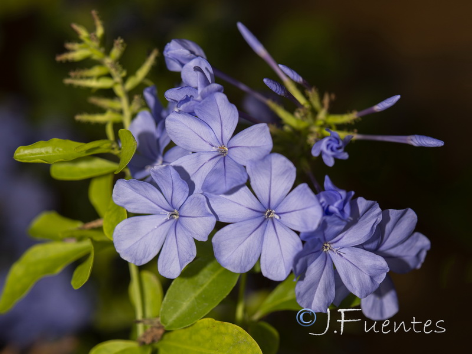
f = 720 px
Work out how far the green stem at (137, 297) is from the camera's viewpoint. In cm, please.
18.2
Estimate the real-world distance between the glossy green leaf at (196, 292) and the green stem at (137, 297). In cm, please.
2.3
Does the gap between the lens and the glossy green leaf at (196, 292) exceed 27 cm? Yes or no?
no
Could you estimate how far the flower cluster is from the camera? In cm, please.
15.4
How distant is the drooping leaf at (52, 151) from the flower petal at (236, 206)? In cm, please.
4.6
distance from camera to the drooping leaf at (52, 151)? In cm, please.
16.6
